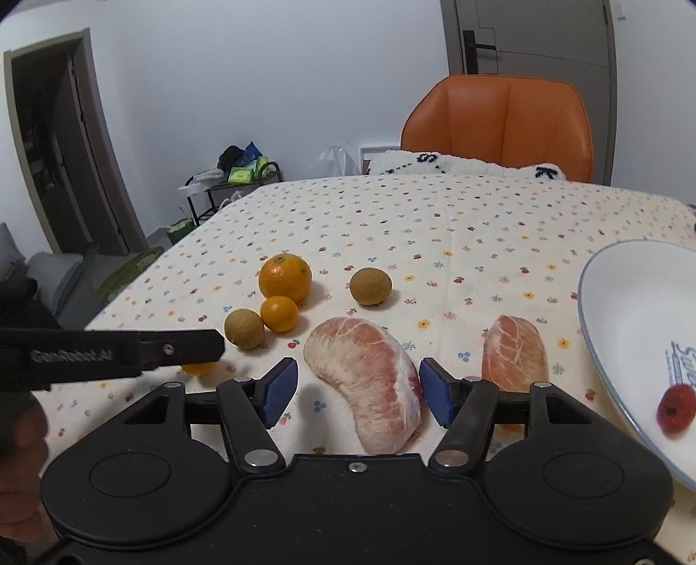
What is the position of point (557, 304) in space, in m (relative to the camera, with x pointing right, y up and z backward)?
(0.136, -0.012, -0.192)

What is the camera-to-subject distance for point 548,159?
56.2cm

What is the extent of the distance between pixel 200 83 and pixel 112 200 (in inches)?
50.68

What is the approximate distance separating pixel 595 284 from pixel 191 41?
2292mm

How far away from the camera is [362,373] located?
6.08 inches

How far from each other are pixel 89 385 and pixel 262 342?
15.7cm

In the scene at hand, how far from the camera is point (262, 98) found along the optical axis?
157.0 centimetres

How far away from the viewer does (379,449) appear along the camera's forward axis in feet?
0.42

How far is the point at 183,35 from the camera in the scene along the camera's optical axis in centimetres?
136.2

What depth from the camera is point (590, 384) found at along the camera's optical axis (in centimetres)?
13.7

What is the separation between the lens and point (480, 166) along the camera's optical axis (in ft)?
2.07

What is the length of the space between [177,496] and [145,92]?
262.3 centimetres

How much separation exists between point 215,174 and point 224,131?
29.8cm

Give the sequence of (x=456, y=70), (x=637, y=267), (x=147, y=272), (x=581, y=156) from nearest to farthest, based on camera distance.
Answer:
(x=637, y=267) < (x=147, y=272) < (x=581, y=156) < (x=456, y=70)

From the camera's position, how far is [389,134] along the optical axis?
1.55 meters

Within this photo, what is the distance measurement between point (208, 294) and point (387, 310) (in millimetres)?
158

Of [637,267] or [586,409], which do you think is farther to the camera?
[637,267]

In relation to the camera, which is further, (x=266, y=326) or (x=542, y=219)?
(x=542, y=219)

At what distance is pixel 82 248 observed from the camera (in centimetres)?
260.4

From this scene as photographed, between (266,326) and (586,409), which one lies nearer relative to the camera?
(586,409)

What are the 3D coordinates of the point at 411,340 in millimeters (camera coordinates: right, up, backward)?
(32, -31, -189)

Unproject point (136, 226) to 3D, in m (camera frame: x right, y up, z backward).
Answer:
(-1.826, 0.500, -2.196)

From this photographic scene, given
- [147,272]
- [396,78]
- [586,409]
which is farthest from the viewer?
[396,78]
